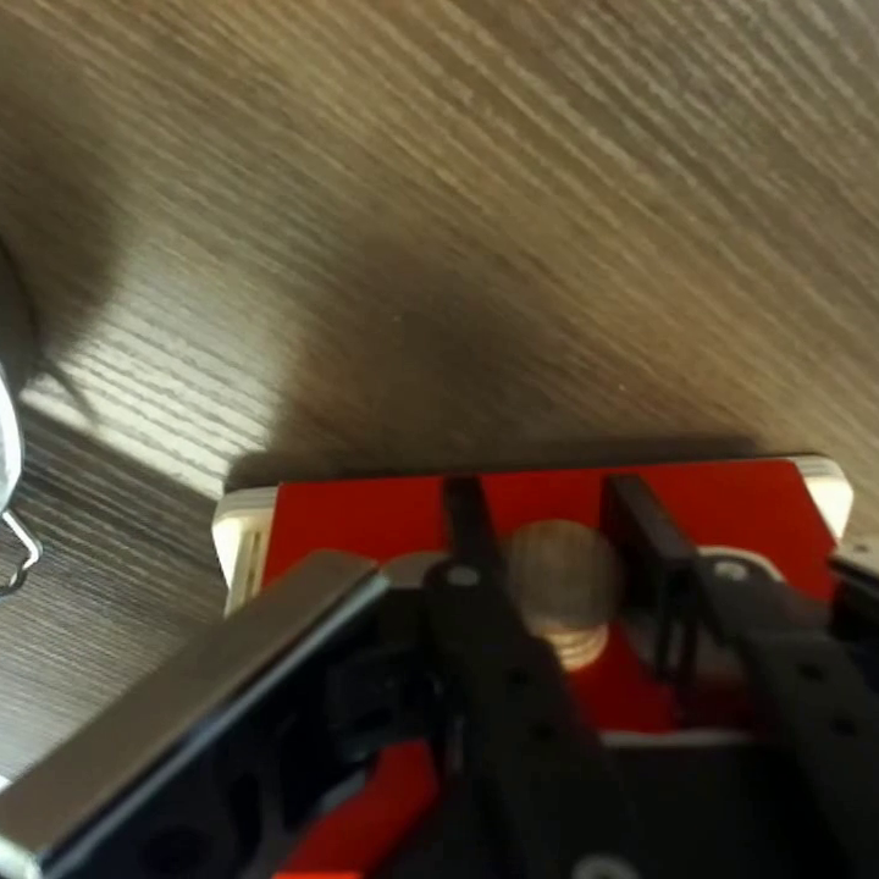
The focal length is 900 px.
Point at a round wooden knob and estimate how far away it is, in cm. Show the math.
Pixel: (563, 574)
Edges: (536, 522), (601, 652)
Span in the image = sqrt((601 - 536)^2 + (652 - 522)^2) = 145 px
Actual span: about 2.8 cm
Depth = focal length * actual span / span in the image = 900 * 2.8 / 145 = 17.4 cm
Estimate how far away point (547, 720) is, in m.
0.09
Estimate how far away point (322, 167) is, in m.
0.17
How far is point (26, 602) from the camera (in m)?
0.26
